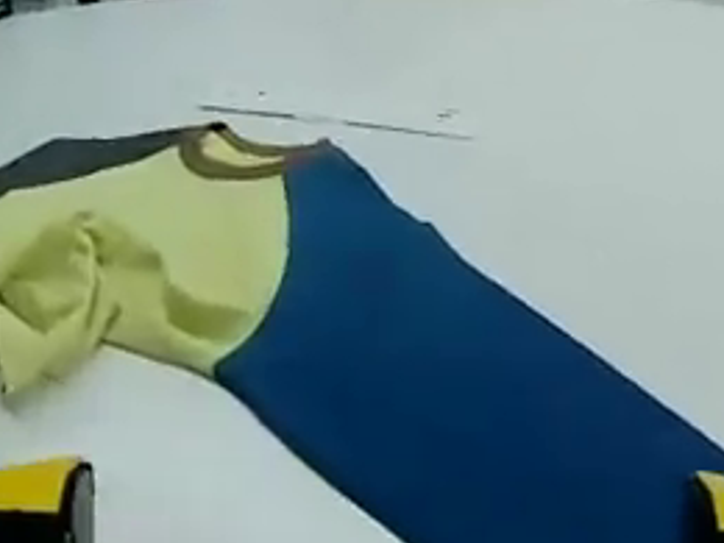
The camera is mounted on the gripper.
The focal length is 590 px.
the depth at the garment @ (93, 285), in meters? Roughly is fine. 0.30m.
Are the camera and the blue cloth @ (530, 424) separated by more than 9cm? Yes.
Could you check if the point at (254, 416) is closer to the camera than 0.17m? No.
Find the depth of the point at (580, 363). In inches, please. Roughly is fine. 10in.
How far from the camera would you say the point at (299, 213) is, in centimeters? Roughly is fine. 37cm.
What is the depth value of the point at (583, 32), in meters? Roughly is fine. 0.66m.
